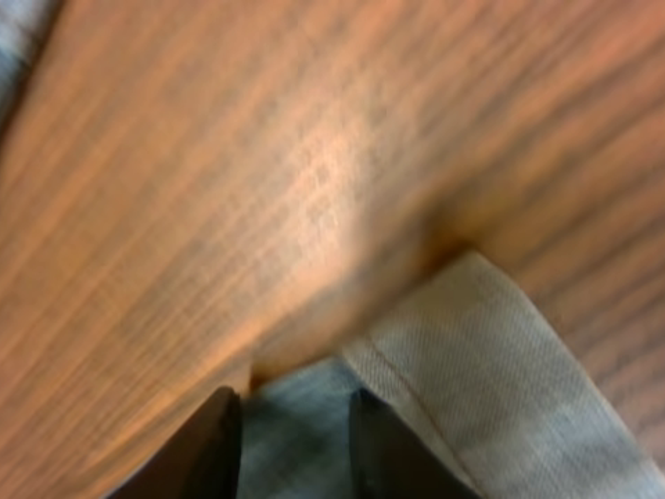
> Give me the range from the camera to the surface at (445, 391). Report lengths in centimeters. Round it.
Approximately 10cm
> At what distance from the camera does the surface at (176, 46) appear? Report lengths in centimeters. Round it.
Approximately 11cm
> Where along the depth axis is the surface at (173, 82), counting from the camera? Report lengths in centimeters. Round it.
Approximately 11cm
> How far into the scene is the surface at (410, 406), counting from the camera? Report lengths in centimeters. Round it.
Approximately 10cm
> Distance of the surface at (606, 194) from camera < 4cm?
No
> distance camera the surface at (482, 334)
Report lengths in centimeters. Round it.
Approximately 9cm
> depth from camera for the surface at (172, 35)
Report lengths in centimeters. Round it.
Approximately 11cm
